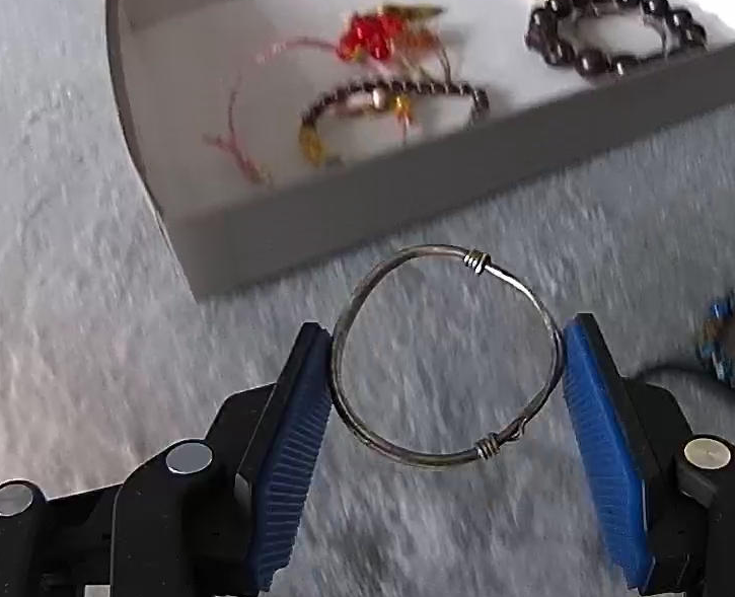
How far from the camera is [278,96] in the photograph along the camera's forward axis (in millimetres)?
237

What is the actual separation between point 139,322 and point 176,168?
63mm

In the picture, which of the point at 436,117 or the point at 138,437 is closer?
the point at 138,437

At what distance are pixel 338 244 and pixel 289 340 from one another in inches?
1.27

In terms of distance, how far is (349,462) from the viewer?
0.151 metres

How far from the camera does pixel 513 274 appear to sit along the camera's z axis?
0.595ft

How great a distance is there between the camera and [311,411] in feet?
0.355

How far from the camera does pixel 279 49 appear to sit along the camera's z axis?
0.850 ft

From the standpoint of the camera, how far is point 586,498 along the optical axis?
0.458 ft

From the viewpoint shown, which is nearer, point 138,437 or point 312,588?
point 312,588

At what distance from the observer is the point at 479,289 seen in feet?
0.588

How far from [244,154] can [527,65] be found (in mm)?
124

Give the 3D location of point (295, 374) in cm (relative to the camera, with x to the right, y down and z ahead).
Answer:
(-1.2, 1.3, 10.4)

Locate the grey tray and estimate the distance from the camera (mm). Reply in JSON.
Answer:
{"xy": [492, 188], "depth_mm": 196}

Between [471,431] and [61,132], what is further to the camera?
[61,132]

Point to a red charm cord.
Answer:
(371,31)

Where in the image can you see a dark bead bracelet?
(395,105)

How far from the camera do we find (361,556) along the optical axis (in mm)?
136

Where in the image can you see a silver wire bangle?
(445, 265)

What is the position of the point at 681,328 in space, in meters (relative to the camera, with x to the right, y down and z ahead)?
(0.090, 0.011, 0.165)

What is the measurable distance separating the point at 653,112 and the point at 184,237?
16.6 cm
